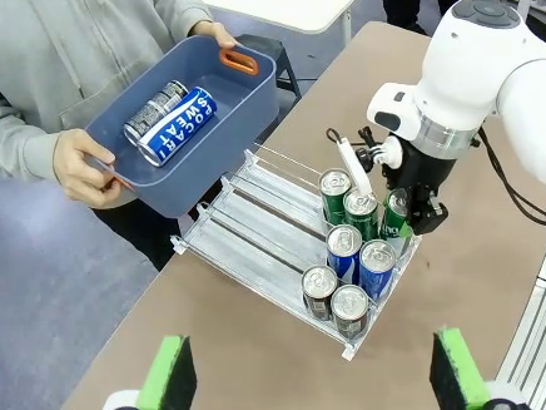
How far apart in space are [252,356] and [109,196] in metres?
0.338

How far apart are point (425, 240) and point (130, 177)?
0.508 meters

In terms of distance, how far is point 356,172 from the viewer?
0.511m

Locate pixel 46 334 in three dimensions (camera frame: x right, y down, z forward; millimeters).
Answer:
(-990, 555, 1740)

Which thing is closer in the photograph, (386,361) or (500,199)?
(386,361)

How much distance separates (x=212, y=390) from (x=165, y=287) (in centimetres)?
20.7

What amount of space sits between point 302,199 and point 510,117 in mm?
481

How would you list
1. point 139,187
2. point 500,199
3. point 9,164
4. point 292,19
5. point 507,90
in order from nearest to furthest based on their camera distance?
point 507,90 → point 139,187 → point 9,164 → point 500,199 → point 292,19

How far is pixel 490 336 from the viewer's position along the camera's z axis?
0.657 metres

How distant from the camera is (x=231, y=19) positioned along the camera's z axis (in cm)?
261.4

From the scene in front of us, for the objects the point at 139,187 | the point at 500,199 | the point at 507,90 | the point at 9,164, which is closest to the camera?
the point at 507,90

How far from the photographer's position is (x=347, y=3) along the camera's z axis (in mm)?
1164

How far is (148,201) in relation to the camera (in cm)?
61.4

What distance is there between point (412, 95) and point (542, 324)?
1.965 ft

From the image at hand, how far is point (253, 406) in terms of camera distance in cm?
66.6

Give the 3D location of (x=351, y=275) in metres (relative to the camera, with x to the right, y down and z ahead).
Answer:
(0.118, 0.107, 0.672)

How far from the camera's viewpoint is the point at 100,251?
75.60 inches

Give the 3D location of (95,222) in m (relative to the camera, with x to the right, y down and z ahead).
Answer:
(-0.835, 0.083, 2.011)

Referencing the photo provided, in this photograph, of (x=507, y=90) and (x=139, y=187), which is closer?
(x=507, y=90)

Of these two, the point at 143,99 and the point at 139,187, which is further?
the point at 143,99

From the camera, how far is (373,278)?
2.037 ft

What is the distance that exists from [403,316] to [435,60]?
0.440 meters

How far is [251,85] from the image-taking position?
752 mm
